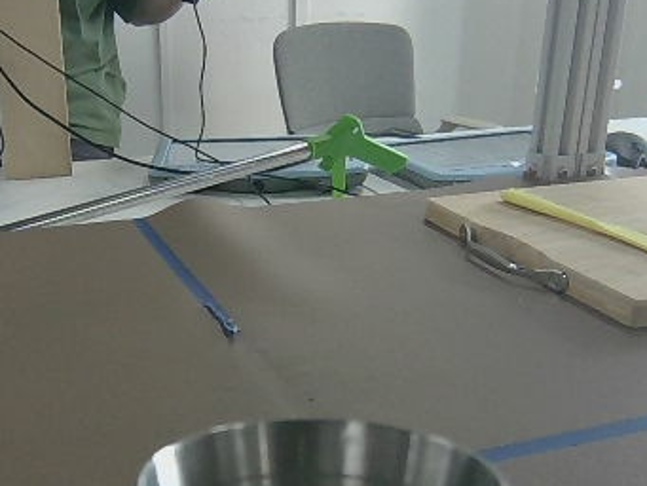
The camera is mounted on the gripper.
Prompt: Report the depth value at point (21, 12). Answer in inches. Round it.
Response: Estimated at 46 inches.

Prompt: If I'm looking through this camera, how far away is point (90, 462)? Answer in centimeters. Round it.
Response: The camera is 36 centimeters from point (90, 462).

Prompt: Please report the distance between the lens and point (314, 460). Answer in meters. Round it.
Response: The depth is 0.21 meters.

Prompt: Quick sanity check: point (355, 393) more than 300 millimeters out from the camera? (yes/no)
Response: Yes

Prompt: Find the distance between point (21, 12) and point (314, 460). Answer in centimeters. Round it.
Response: Roughly 110 centimeters in a straight line.

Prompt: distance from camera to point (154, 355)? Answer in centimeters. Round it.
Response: It's 46 centimeters away.

